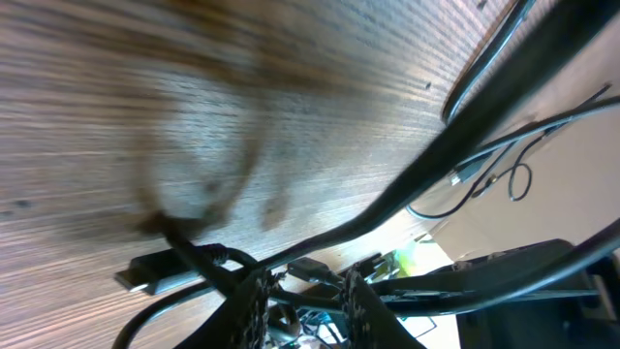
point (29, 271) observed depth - 94 millimeters.
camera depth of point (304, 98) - 101 millimeters.
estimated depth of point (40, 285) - 102 millimeters.
